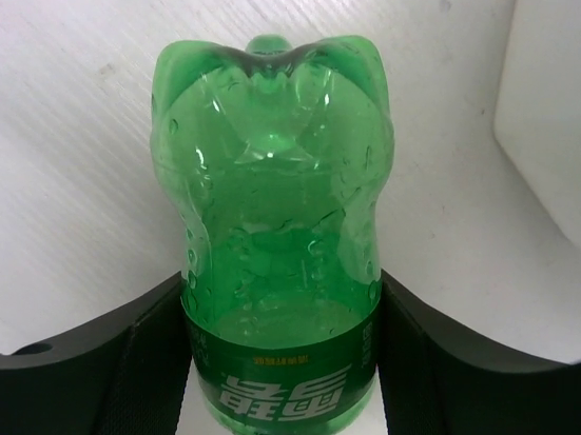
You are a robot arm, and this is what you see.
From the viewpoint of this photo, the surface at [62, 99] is 14.9 cm away.
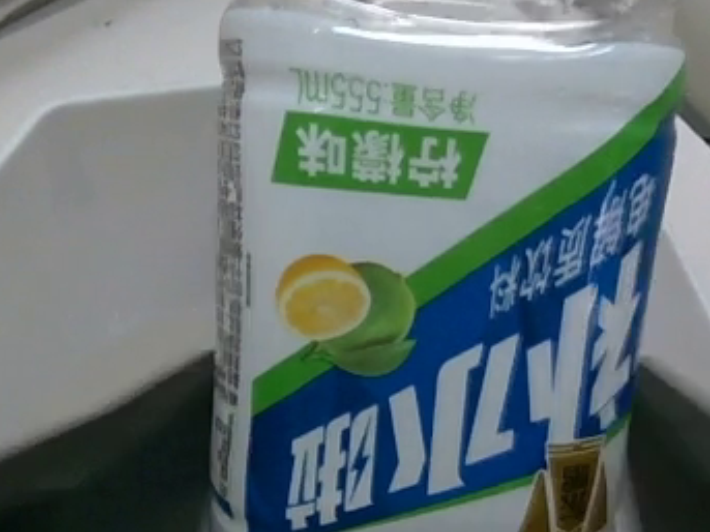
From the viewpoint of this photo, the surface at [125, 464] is 9.7 cm away.
